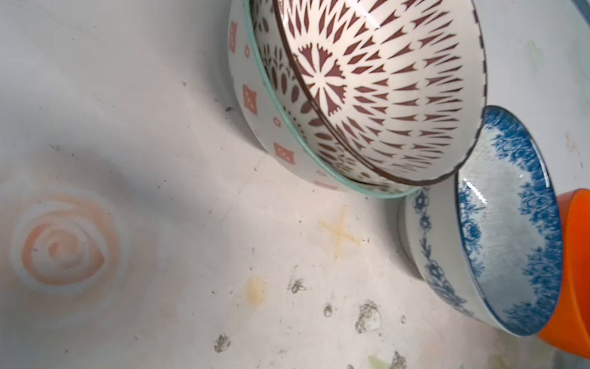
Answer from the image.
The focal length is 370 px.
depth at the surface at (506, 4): 0.433 metres
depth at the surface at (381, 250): 0.232 metres
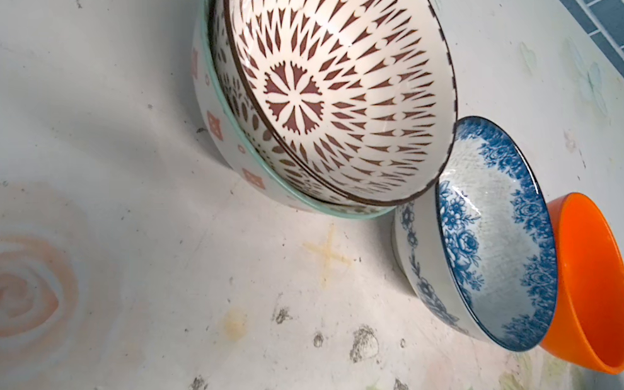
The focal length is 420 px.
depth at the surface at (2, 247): 0.136 metres
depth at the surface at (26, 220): 0.142 metres
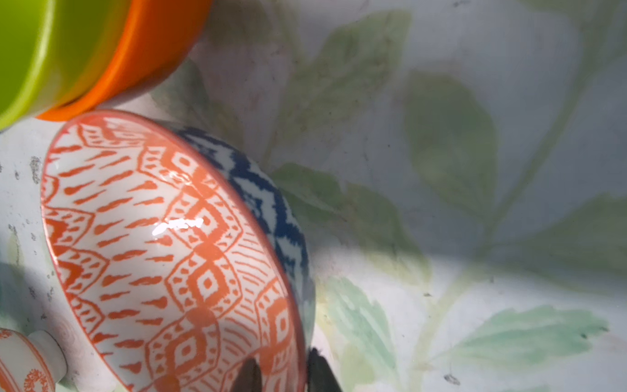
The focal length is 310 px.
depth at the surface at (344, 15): 0.110 metres
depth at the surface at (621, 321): 0.109 metres
